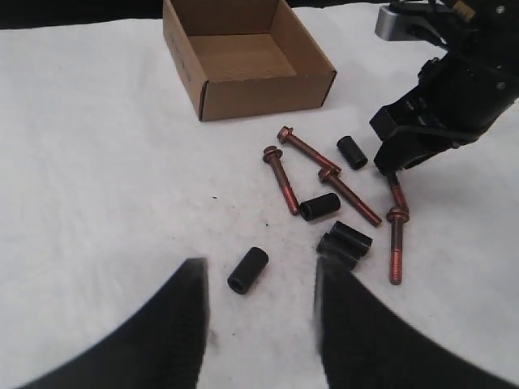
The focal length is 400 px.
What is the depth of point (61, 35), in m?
0.458
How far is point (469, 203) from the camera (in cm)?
42.1
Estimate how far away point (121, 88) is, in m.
0.420
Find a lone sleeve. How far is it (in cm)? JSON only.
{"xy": [247, 270], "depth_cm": 30.1}
